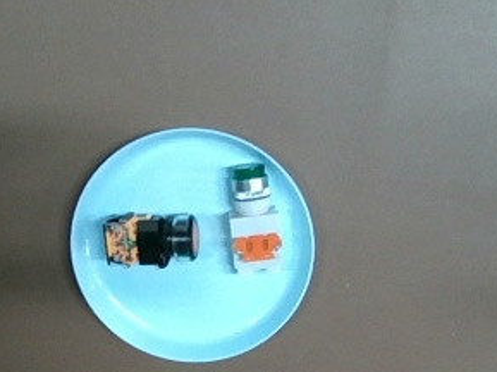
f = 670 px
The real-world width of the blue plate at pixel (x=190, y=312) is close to 0.184 metres.
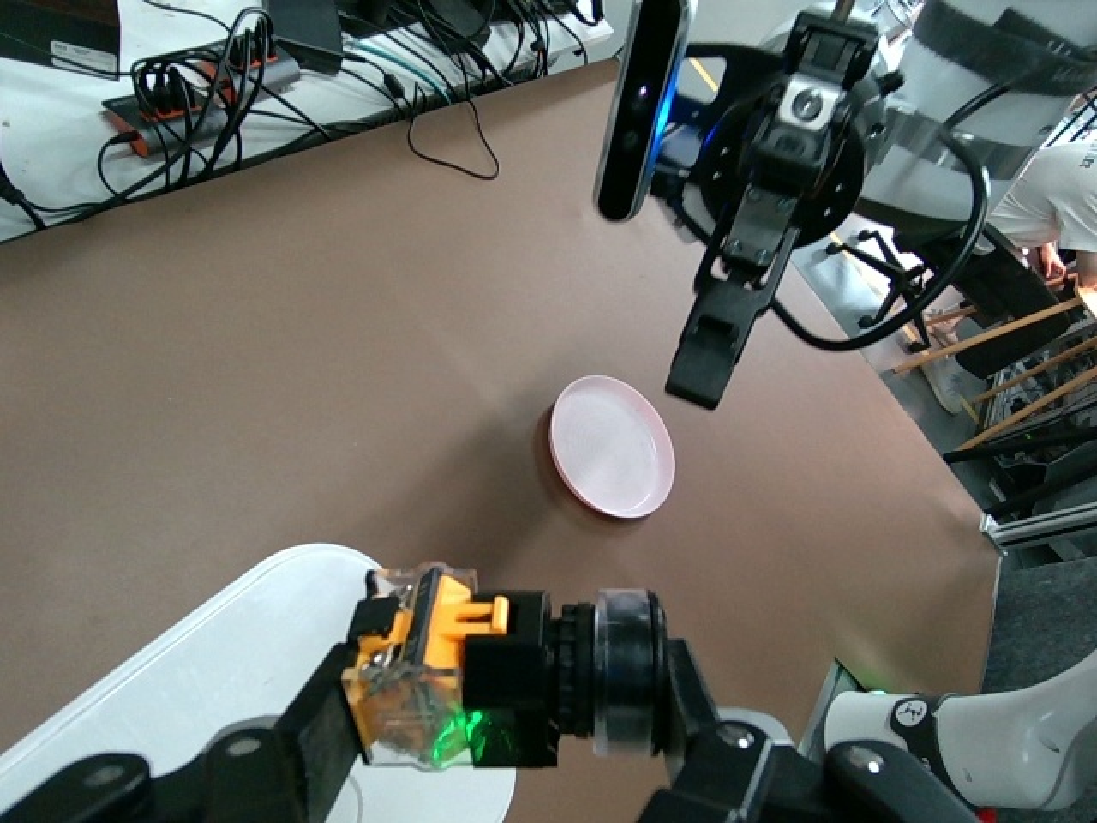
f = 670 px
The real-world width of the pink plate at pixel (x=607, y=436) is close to 0.184 metres.
